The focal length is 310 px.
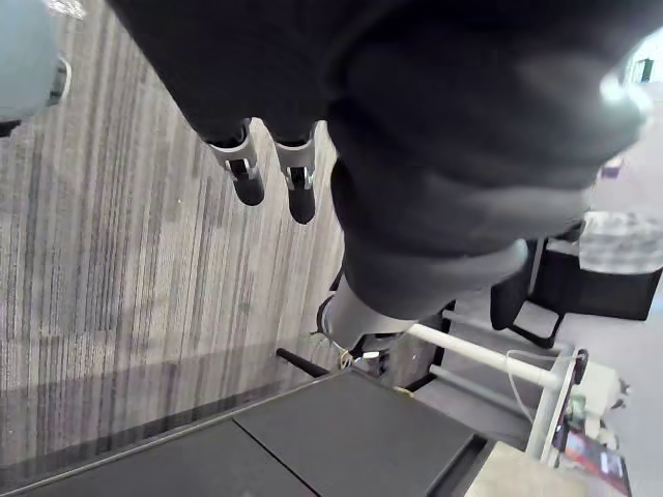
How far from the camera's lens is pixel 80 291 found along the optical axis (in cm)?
55.0

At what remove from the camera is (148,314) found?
64.7 cm

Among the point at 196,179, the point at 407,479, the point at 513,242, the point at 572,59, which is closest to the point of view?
the point at 572,59

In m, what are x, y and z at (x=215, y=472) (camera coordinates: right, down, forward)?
(-0.173, 0.296, 0.430)

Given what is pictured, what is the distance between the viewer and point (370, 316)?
0.098m

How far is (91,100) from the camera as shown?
51.0 cm

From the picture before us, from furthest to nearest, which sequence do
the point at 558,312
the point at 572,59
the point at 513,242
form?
1. the point at 558,312
2. the point at 513,242
3. the point at 572,59

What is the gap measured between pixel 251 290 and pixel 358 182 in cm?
82.4

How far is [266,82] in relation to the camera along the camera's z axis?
70 millimetres

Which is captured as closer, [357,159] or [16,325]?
[357,159]

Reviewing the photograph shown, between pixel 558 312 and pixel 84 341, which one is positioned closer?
pixel 84 341

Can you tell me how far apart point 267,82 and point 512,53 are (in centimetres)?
4.9

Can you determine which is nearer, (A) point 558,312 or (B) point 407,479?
(B) point 407,479

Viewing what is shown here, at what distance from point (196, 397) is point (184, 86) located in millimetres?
860

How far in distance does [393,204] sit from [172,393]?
84.0 cm

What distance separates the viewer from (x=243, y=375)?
0.881 m

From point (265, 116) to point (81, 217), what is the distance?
2.010 feet

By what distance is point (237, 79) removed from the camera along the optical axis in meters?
0.071

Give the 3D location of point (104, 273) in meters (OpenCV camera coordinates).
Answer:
(-0.435, 0.031, 0.573)

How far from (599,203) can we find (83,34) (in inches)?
73.66

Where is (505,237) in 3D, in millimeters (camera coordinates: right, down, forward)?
(34, -4, 65)

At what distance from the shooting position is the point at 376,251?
0.073m

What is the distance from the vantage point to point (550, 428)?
1.010 meters
